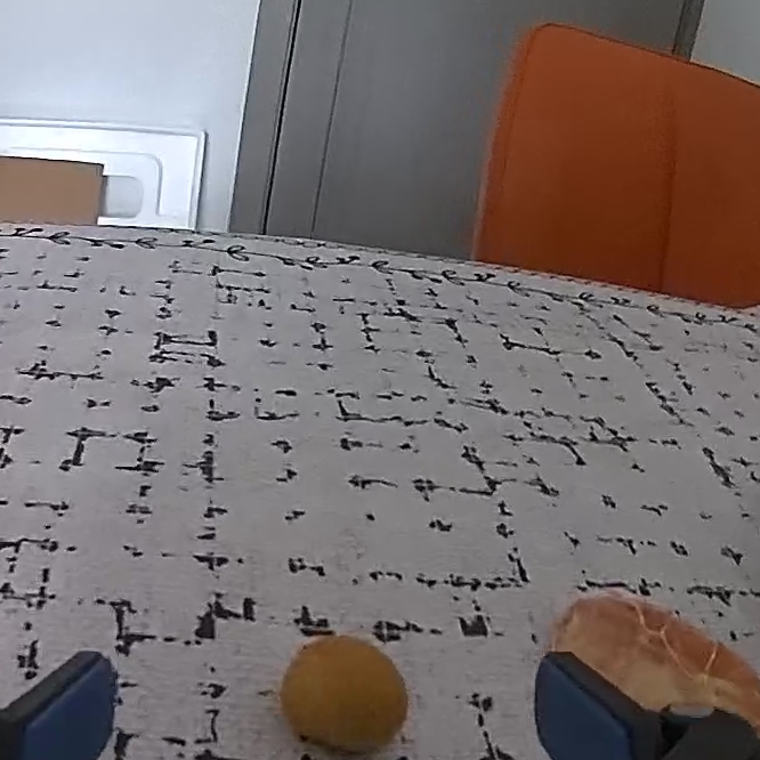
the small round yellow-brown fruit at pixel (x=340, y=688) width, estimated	1.1 inches
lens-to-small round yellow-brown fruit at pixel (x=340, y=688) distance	7.0 inches
